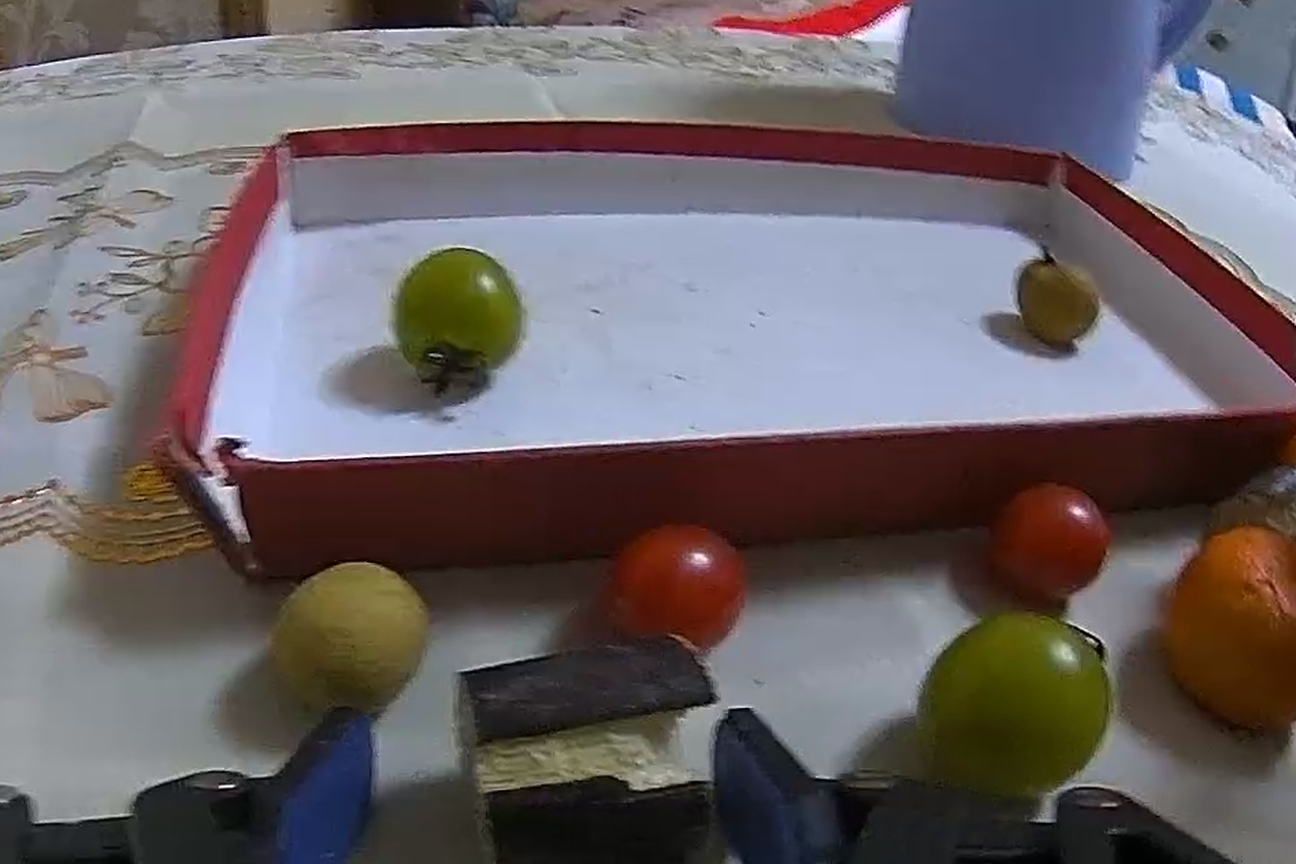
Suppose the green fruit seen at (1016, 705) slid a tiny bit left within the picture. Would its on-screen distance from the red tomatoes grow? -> no
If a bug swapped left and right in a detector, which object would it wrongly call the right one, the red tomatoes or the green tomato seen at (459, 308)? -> the green tomato
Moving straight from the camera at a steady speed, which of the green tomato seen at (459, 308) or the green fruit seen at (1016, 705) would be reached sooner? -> the green fruit
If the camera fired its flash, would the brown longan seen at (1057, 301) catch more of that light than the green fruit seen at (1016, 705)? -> no
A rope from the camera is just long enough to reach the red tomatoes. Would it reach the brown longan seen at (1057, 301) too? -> no
